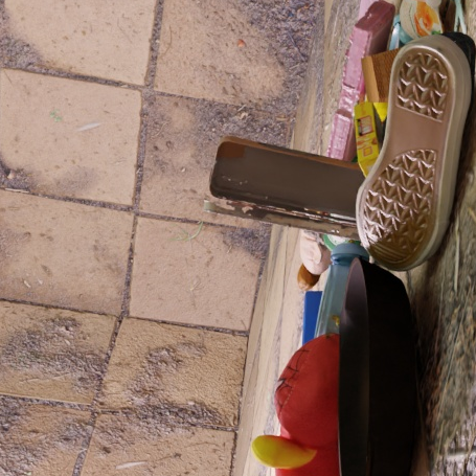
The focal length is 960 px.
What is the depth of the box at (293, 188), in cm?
113.4
